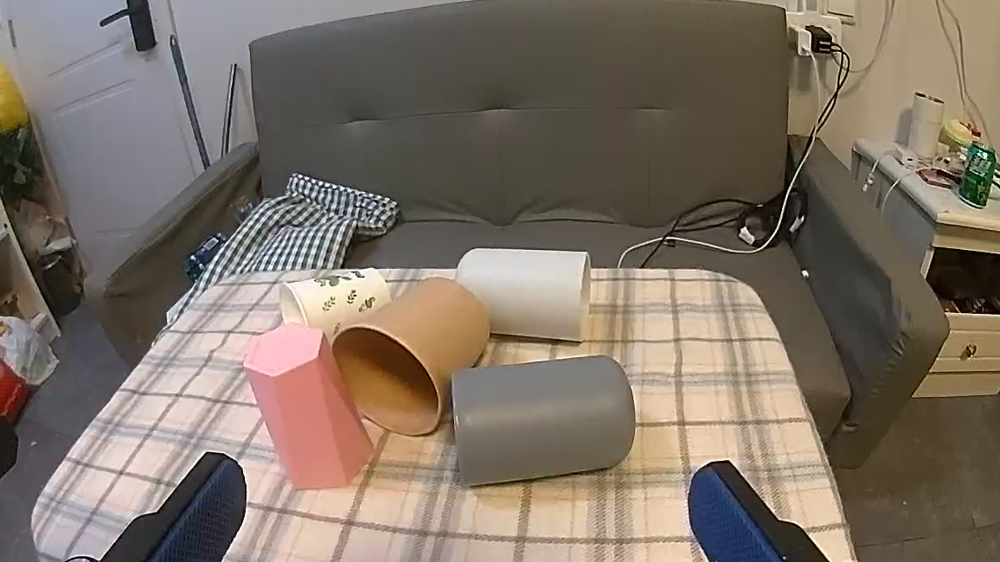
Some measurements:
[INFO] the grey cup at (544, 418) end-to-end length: 10.1 centimetres.
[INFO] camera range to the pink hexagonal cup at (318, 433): 30.5 centimetres.
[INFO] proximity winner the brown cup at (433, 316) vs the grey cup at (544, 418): The grey cup.
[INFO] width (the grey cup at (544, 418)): 6.6 centimetres.
